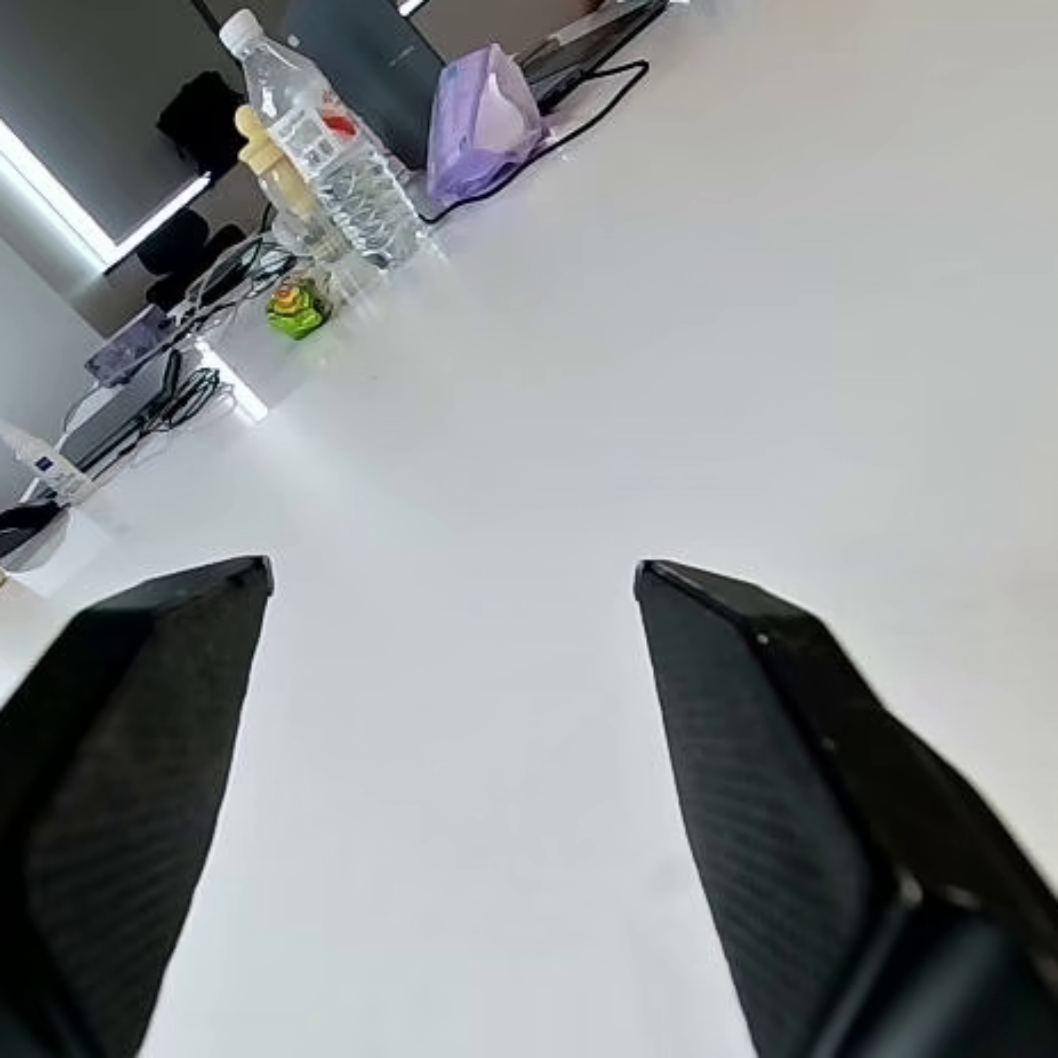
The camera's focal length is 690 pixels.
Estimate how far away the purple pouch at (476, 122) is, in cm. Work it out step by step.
Physical size ≈ 9.4 cm
Edge pixels: (430, 143), (531, 98)
Size in the image = √((531 - 430)² + (143 - 98)²) = 111 px
Depth = focal length × physical size / size in the image = 690 × 9.4 / 111 = 58.4 cm
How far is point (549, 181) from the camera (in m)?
0.537
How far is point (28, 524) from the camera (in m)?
0.755
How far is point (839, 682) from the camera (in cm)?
6.3
